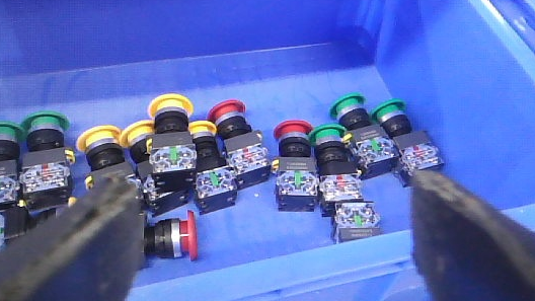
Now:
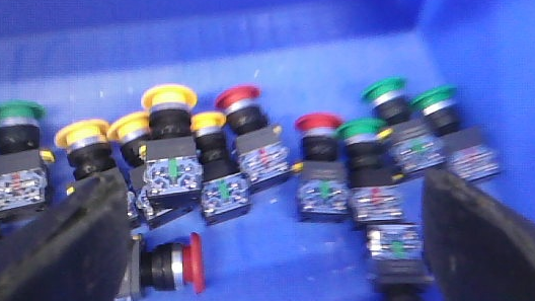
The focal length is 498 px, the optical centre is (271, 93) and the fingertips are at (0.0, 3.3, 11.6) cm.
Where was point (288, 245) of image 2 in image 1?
[269, 228]
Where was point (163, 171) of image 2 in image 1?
[166, 156]
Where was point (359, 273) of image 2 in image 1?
[329, 249]
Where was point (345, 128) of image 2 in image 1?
[315, 132]
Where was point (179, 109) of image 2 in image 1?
[179, 112]
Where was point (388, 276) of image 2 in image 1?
[349, 240]
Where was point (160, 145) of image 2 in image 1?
[163, 137]
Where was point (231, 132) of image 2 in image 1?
[221, 138]
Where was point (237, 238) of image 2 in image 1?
[226, 224]
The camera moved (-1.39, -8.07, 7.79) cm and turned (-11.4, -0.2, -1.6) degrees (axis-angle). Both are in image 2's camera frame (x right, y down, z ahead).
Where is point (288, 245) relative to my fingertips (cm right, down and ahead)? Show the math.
Same point in image 1: (269, 228)
Lens distortion: small
Corrected for the turn = (269, 228) rotated by (11.4, 0.2, 1.6) degrees = (268, 126)
Disparity in y = 126 − 245 = -119 px
Pixels from centre = 126 − 93 = 33 px
Depth = (focal length × move down − pixels from centre × move ahead) ÷ disparity = (498 × (-8.07) − 33 × 7.79) ÷ (-119) = (-4018.86 − 257.07) ÷ (-119) = -4275.93 ÷ (-119) = 35.9 cm
Right of the camera = (x − centre x) × depth ÷ focal length = (288 − 271) × 35.9 ÷ 498 = 1.2 cm
Down from the camera = (y − centre y) × depth ÷ focal length = (245 − 93) × 35.9 ÷ 498 = 11.0 cm
From the fingertips = (right, down, depth) − fingertips = (1.2, 11.0, 35.9) − (0.0, 3.3, 11.6) = (1.2, 7.7, 24.3) cm
Is that point where the fingertips would close? no
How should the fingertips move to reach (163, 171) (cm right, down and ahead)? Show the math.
Same point in image 1: (166, 156)
Lens distortion: small
Corrected for the turn = (166, 156) rotated by (11.4, 0.2, 1.6) degrees = (168, 54)
Disparity in y = 54 − 171 = -117 px
Pixels from centre = 54 − 93 = -39 px
Depth = (focal length × move down − pixels from centre × move ahead) ÷ disparity = (498 × (-8.07) − (-39) × 7.79) ÷ (-117) = (-4018.86 − (-303.81)) ÷ (-117) = -3715.05 ÷ (-117) = 31.8 cm
Right of the camera = (x − centre x) × depth ÷ focal length = (163 − 271) × 31.8 ÷ 498 = -6.9 cm
Down from the camera = (y − centre y) × depth ÷ focal length = (171 − 93) × 31.8 ÷ 498 = 5.0 cm
From the fingertips = (right, down, depth) − fingertips = (-6.9, 5.0, 31.8) − (0.0, 3.3, 11.6) = (-6.9, 1.7, 20.2) cm
Is that point where the fingertips would close? no
